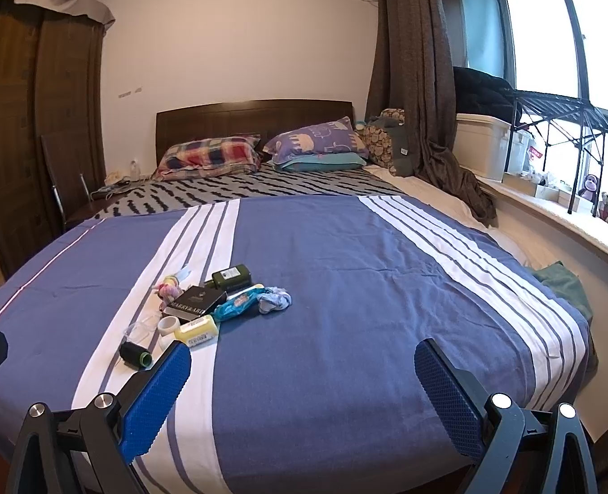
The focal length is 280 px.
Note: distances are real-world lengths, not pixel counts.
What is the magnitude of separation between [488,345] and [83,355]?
59.9 centimetres

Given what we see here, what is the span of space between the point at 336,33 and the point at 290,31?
1.146 feet

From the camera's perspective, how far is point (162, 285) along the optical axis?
1.350 feet

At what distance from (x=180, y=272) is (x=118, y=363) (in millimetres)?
230

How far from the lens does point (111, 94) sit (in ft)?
5.267

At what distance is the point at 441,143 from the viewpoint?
4.397 ft

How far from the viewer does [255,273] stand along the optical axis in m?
0.518

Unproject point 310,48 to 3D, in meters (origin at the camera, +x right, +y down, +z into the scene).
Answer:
(0.054, -1.521, 1.720)

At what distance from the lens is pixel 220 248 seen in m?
0.631

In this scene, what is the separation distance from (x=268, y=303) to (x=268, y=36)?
2107 millimetres

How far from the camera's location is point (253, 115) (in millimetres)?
1835

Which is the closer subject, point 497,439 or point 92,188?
point 497,439

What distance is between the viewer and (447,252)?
623 millimetres

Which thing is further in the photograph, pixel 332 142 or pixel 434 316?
pixel 332 142

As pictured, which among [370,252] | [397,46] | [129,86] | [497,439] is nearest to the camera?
[497,439]

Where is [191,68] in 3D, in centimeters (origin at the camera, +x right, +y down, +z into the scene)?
(-84.1, -137.5, 166.4)

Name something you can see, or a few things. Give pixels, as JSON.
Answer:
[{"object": "windowsill", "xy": [570, 214]}]

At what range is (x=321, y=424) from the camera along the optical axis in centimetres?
24.4
